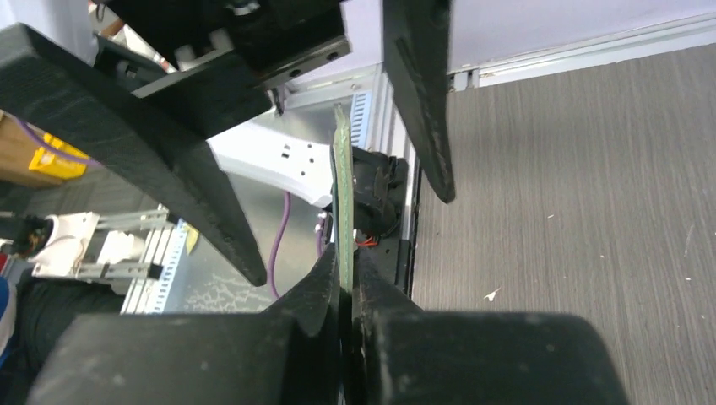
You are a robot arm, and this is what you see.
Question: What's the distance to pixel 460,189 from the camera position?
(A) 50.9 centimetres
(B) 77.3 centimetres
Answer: (A)

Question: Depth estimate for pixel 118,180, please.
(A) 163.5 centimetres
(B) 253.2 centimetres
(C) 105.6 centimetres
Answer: (B)

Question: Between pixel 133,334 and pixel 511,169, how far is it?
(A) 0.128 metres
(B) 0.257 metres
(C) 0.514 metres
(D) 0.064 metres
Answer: (C)

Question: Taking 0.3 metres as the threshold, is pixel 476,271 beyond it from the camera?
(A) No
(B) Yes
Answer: (B)

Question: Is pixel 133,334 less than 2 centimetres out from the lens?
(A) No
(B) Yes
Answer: (A)

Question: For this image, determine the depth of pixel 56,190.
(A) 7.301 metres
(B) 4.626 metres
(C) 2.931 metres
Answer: (C)

